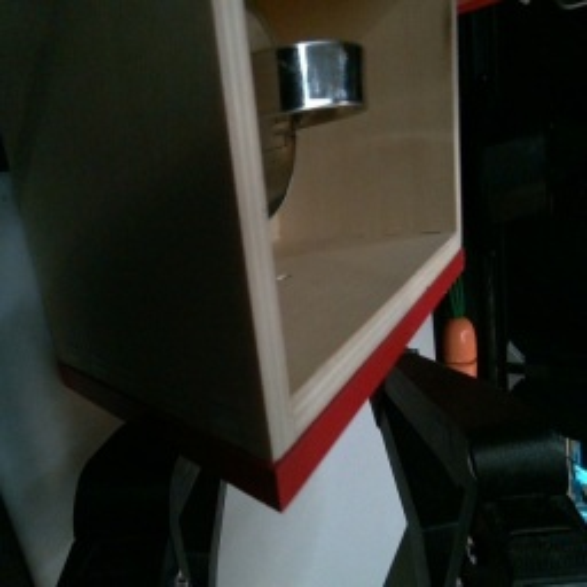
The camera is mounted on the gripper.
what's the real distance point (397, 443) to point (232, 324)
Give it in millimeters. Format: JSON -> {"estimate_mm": 79}
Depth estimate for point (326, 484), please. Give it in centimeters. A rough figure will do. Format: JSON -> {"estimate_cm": 24}
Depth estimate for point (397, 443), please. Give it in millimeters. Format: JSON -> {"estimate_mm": 115}
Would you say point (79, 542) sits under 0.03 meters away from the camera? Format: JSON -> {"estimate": false}
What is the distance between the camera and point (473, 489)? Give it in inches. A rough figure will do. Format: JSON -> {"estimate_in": 3}
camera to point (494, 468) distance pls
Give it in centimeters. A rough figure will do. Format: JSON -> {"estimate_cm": 7}
